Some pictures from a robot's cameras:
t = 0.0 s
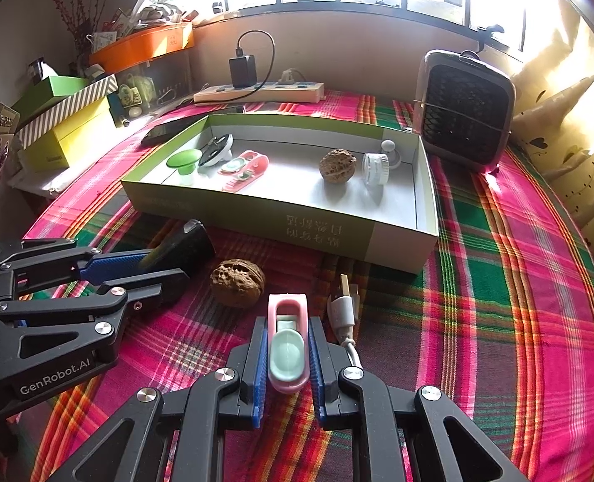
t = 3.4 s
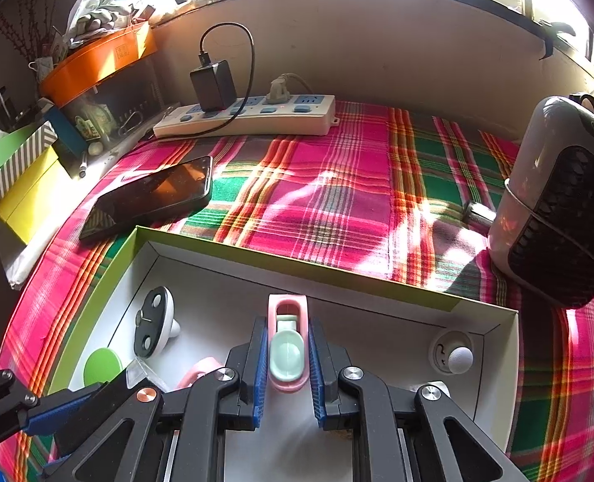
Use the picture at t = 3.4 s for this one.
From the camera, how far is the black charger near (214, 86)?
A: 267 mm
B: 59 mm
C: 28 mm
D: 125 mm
A
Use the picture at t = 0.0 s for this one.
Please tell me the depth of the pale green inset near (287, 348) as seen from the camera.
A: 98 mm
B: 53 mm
A
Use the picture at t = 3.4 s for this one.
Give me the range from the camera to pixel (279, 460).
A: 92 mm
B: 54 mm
A
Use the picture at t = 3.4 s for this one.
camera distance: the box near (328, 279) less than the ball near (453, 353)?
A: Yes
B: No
B
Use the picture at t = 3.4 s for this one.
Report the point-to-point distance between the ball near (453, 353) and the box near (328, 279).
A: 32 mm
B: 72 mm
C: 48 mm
B
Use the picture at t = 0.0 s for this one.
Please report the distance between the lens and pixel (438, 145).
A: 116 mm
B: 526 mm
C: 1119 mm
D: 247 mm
D
